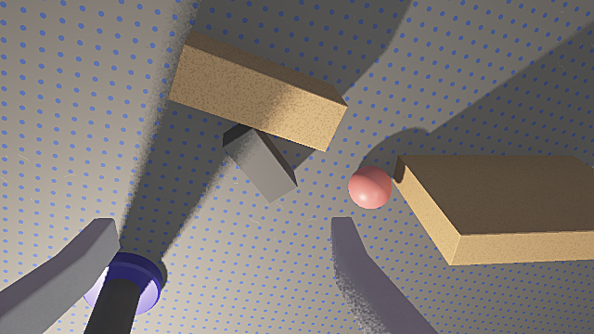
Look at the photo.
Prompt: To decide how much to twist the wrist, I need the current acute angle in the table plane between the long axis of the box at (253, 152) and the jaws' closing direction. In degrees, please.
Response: 58

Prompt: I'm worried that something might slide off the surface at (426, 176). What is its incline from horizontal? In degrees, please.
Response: 90

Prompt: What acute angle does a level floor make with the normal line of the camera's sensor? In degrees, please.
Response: 60

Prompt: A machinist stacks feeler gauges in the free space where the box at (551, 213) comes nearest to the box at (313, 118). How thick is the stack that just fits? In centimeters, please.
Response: 10.7

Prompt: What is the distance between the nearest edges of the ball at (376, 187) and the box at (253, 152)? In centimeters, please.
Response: 6.0

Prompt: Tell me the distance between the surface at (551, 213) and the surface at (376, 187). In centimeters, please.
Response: 16.3

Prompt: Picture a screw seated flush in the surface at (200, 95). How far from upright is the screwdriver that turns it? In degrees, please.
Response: 0

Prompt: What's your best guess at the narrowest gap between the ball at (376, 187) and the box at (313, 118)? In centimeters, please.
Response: 6.7

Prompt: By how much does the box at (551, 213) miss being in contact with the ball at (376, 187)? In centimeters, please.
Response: 1.2

